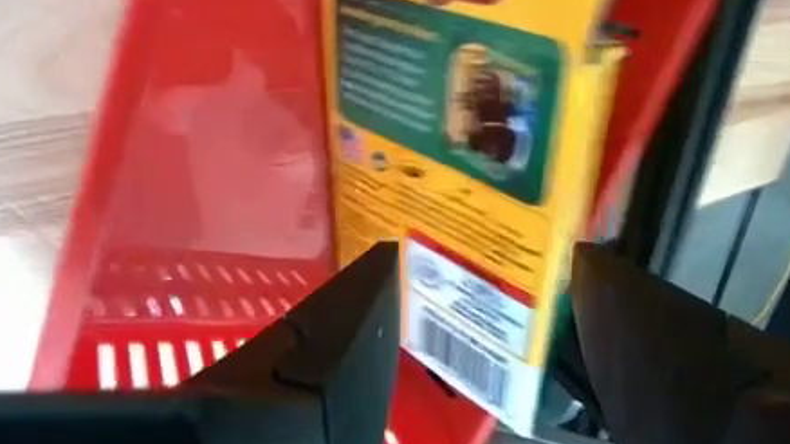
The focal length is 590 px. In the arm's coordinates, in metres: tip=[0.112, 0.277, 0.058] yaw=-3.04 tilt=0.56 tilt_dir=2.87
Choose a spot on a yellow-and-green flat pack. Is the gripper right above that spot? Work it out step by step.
Yellow-and-green flat pack: pixel (469, 156)
Going straight down, the gripper lands at: (381, 152)
Error right in the image: about 0.011 m
Error up in the image: about 0.007 m
Image right, in the arm's axes = (cos(yaw), sin(yaw)) = (cos(-3.04), sin(-3.04)) = (-0.995, -0.101)
Image up, in the arm's axes = (-sin(yaw), cos(yaw)) = (0.101, -0.995)
Move = error right * image right + error up * image up = 0.011 * (-0.995, -0.101) + 0.007 * (0.101, -0.995) = (-0.010, -0.008) m
Goal = tip + move = (0.112, 0.277) + (-0.010, -0.008) = (0.102, 0.269) m
Distance to move = sqrt((-0.010)^2 + (-0.008)^2) = 0.013 m
Lined up (within 0.02 m)? 0.013 < 0.02, so yes
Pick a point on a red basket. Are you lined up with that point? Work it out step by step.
Red basket: pixel (208, 118)
Going straight down, the gripper lands at: (381, 152)
Error right in the image: about -0.035 m
Error up in the image: about 0.008 m
Image right, in the arm's axes = (cos(yaw), sin(yaw)) = (cos(-3.04), sin(-3.04)) = (-0.995, -0.101)
Image up, in the arm's axes = (-sin(yaw), cos(yaw)) = (0.101, -0.995)
Move = error right * image right + error up * image up = -0.035 * (-0.995, -0.101) + 0.008 * (0.101, -0.995) = (0.036, -0.004) m
Goal = tip + move = (0.112, 0.277) + (0.036, -0.004) = (0.148, 0.273) m
Distance to move = sqrt(0.036^2 + (-0.004)^2) = 0.036 m
Lined up (within 0.02 m)? 0.036 >= 0.02, so no
